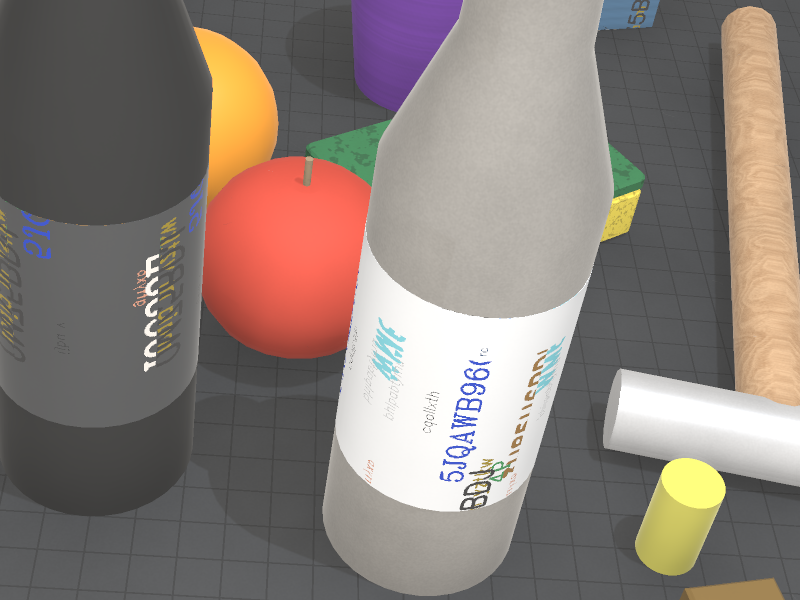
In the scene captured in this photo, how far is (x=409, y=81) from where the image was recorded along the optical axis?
1.969ft

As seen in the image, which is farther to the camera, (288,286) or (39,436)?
(288,286)

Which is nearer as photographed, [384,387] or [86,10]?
[86,10]

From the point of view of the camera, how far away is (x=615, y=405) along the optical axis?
0.479 metres

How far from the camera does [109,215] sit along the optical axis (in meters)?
0.363

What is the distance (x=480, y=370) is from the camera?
371mm

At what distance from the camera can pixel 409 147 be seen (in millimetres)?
347

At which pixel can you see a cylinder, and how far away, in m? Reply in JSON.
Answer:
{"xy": [679, 516], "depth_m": 0.436}

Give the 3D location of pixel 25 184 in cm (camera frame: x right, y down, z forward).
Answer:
(-9.2, -2.8, 35.8)

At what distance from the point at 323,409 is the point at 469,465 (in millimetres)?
100

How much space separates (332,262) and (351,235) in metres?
0.011

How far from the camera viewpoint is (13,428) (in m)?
0.426

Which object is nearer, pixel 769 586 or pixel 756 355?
pixel 769 586

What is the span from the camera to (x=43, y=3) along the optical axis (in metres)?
0.335

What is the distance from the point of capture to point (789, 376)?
0.490m

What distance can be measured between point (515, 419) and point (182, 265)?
9.8cm

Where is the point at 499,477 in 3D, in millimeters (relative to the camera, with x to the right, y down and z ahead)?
(28, 49, 405)

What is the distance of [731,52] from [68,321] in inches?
14.59
